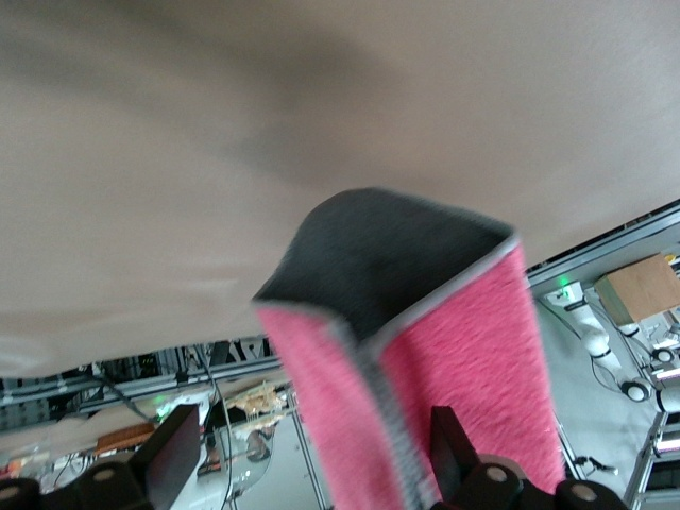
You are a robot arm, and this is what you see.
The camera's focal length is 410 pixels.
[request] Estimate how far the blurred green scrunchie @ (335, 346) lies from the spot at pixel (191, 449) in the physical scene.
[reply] I don't see a blurred green scrunchie.
[request] how far between the spot at pixel (1, 326) and the spot at pixel (135, 151)
[reply] I'd say 0.355 m.
[request] If I'm looking through this camera, how far away is the spot at pixel (33, 244)?
[reply] Approximately 0.358 m.
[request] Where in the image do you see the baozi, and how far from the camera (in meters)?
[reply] This image doesn't seem to have a baozi in it.
